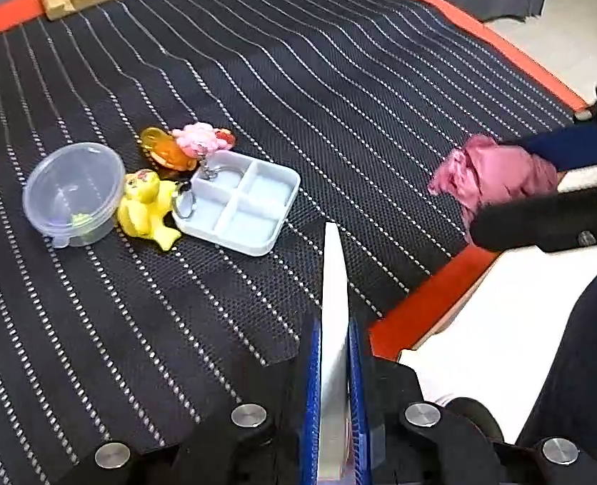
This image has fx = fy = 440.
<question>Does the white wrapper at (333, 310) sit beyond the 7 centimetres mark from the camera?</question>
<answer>Yes</answer>
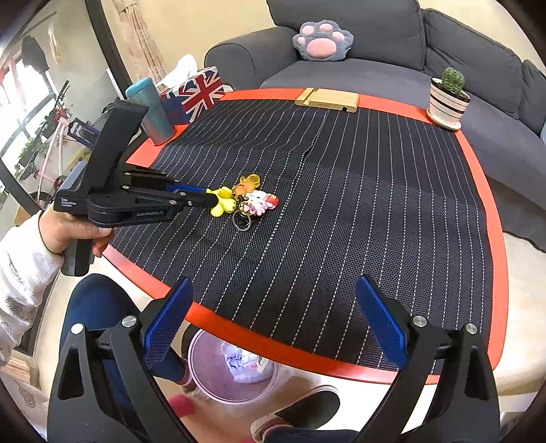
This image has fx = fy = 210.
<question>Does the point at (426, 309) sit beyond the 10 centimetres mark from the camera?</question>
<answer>Yes</answer>
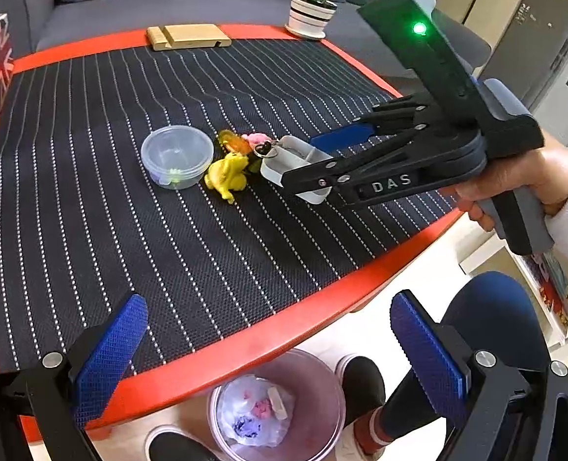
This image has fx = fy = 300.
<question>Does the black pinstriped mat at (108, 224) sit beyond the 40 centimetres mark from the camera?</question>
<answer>No</answer>
